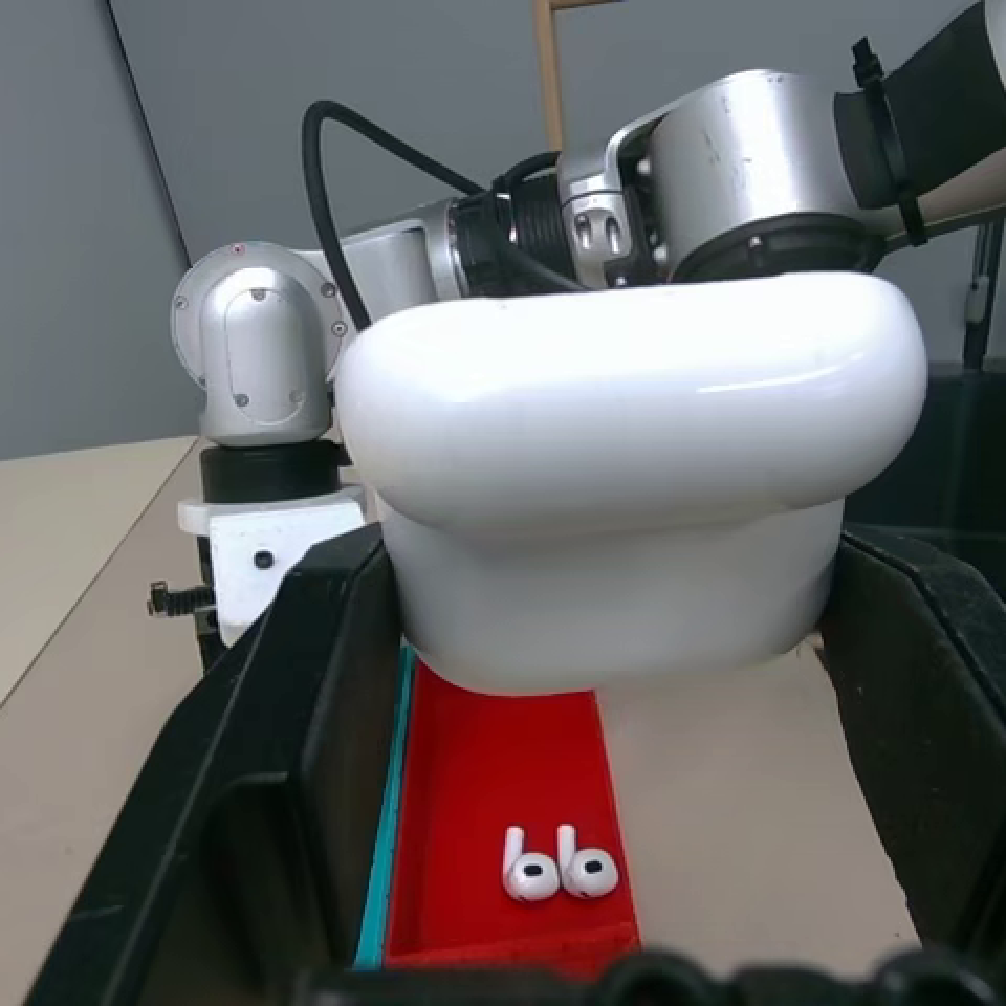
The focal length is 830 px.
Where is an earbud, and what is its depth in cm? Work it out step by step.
Pixel: (585, 868)
Opposite edges: (558, 861), (613, 861)
Size in pixels = 613 - 558 = 55 px
Real size: about 1.7 cm
Distance = focal length * real size / size in pixels = 830 * 1.7 / 55 = 25.7 cm
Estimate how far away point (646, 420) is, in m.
0.07
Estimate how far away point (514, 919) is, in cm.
25.1
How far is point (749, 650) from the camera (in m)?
0.09
